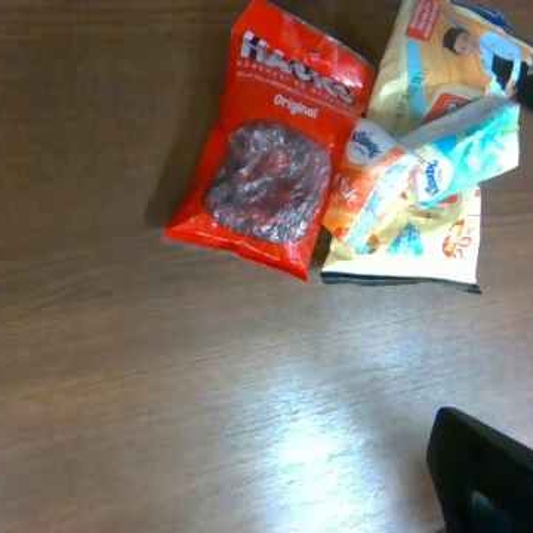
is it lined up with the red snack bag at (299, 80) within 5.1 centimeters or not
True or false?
False.
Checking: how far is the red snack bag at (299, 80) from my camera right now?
31 centimeters.
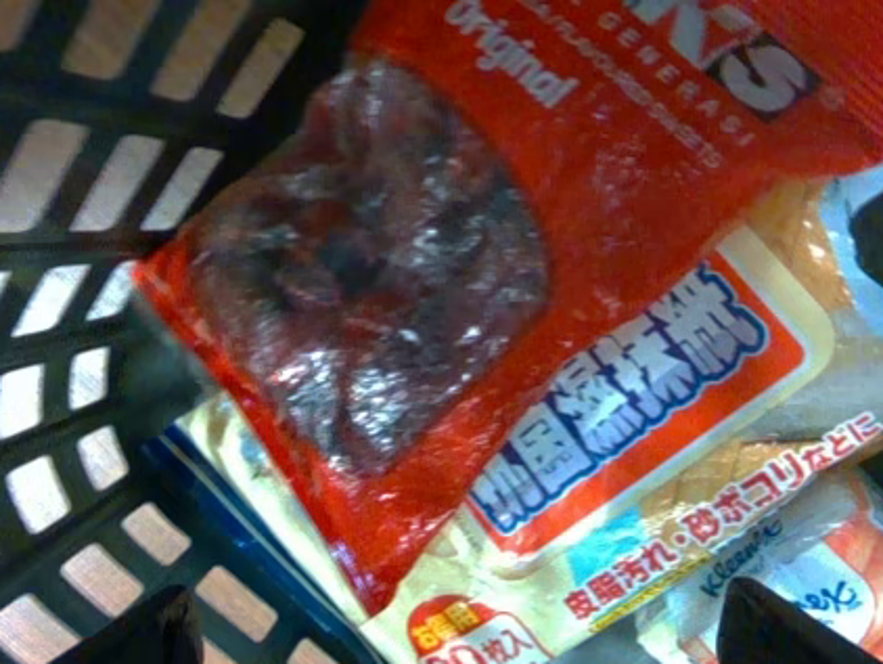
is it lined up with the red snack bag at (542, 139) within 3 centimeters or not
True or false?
False.
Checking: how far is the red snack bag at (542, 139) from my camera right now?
12 centimeters.
